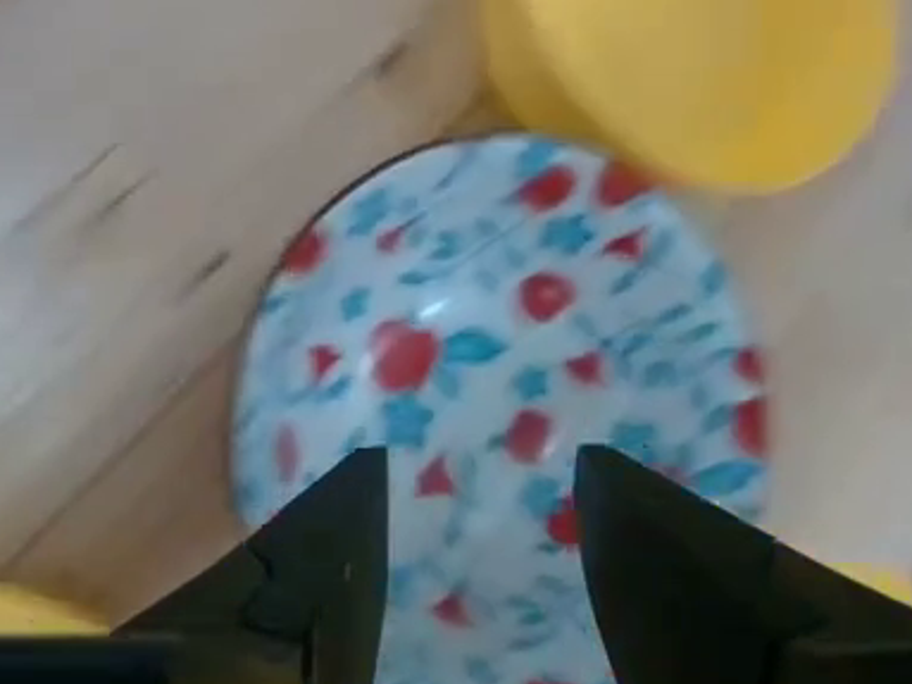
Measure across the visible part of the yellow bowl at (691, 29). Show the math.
Physical size: about 10.8 cm
Edges: (486, 53), (896, 53)
Size in the image = 896 - 486 = 410 px
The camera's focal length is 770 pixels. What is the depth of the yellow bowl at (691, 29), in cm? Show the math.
Depth = focal length * physical size / size in the image = 770 * 10.8 / 410 = 20.3 cm
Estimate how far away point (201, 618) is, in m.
0.060
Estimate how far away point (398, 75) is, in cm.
21.1
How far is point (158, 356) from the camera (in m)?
0.186
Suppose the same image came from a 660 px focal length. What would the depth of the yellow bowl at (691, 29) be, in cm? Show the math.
Depth = focal length * physical size / size in the image = 660 * 10.8 / 410 = 17.4 cm
